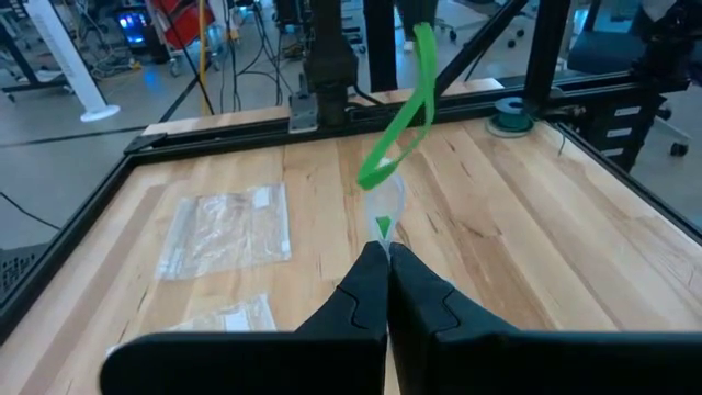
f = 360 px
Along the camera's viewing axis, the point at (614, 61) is one thousand five hundred thirty-seven millimetres out.
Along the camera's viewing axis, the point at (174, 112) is two thousand eight hundred forty-four millimetres out.
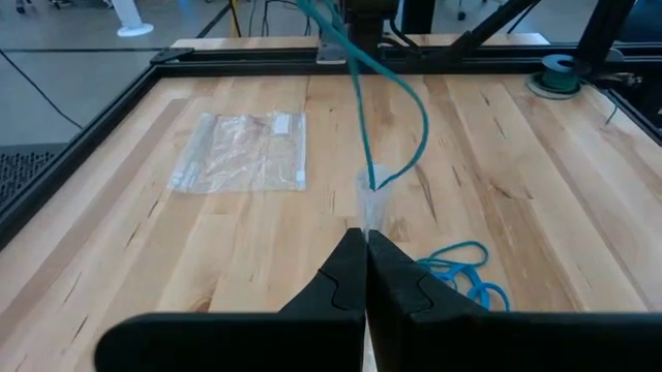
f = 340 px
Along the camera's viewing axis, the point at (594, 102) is four hundred eighty-two millimetres out.
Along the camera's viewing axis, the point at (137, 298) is two hundred eighty-six millimetres out.
